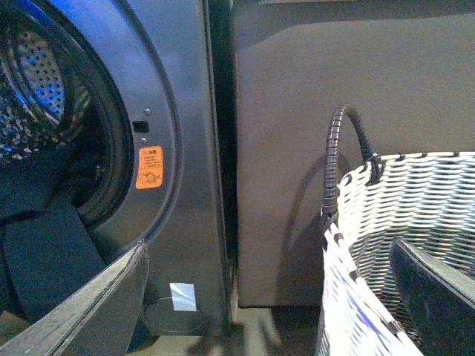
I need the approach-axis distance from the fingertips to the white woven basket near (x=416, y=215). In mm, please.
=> 270mm
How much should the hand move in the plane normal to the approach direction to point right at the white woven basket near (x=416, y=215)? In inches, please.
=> 9.9in right and 7.4in down
